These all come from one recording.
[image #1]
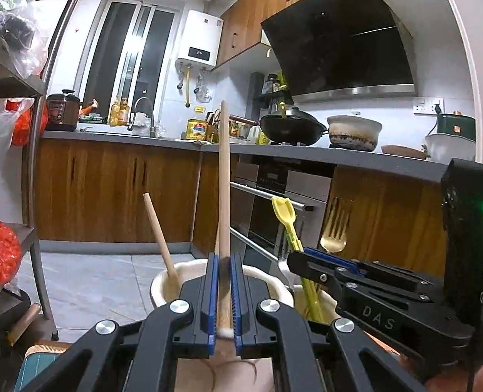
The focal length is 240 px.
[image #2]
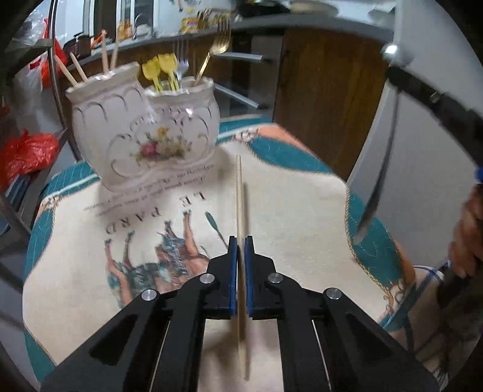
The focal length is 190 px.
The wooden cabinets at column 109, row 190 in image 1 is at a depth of 130.8 cm.
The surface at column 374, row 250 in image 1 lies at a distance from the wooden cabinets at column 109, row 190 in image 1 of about 140.3 cm.
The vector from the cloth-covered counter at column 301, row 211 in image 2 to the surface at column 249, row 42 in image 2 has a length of 82.0 cm.
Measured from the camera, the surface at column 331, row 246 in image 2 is 15.5 cm away.
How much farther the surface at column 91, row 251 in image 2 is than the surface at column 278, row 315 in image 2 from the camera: 6.4 cm.
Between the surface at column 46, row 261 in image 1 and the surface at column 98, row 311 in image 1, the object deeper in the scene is the surface at column 46, row 261 in image 1.
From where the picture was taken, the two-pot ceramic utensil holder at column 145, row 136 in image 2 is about 16.3 cm away.
